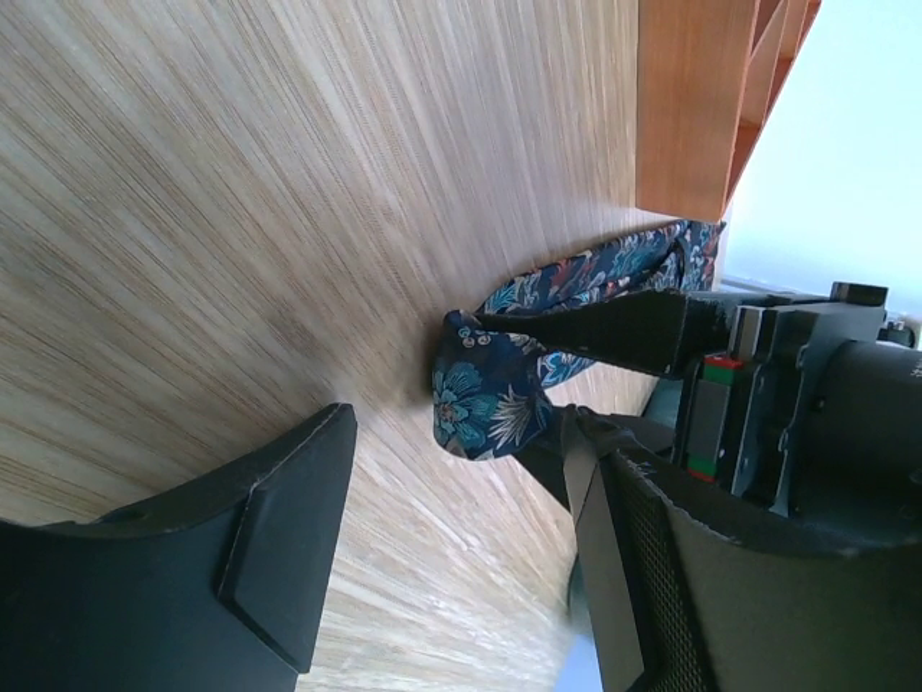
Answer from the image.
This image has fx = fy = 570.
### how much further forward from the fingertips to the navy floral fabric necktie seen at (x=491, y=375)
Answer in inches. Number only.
0.5

